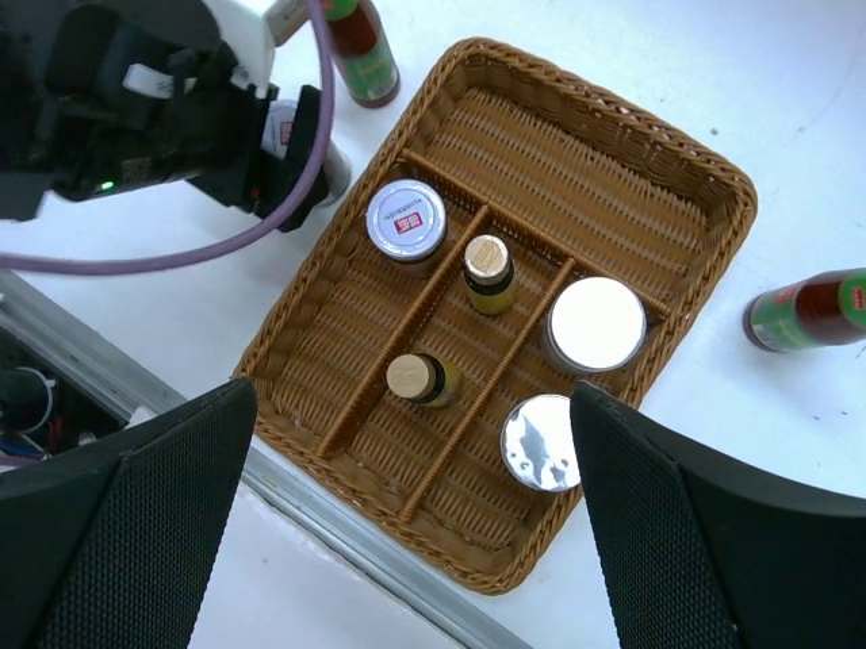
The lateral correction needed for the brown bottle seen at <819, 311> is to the right.
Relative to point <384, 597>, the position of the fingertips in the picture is higher.
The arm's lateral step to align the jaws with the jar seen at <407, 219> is 1.5 cm left.
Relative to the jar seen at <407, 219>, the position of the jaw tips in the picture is lower.
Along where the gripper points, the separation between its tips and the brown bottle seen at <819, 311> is 15.4 cm.
